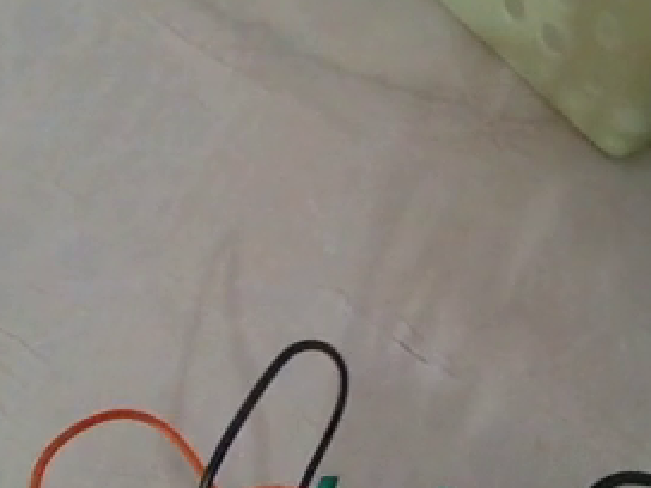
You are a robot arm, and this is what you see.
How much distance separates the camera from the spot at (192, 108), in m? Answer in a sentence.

The distance from the camera to the spot at (192, 108) is 0.25m.

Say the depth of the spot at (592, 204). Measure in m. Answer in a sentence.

The spot at (592, 204) lies at roughly 0.23m from the camera.

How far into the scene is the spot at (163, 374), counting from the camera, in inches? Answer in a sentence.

The spot at (163, 374) has a depth from the camera of 8in.

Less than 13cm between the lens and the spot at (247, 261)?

No.

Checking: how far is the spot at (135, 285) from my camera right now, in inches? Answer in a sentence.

From the viewpoint of this photo, the spot at (135, 285) is 8in away.

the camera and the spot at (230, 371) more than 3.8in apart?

Yes.

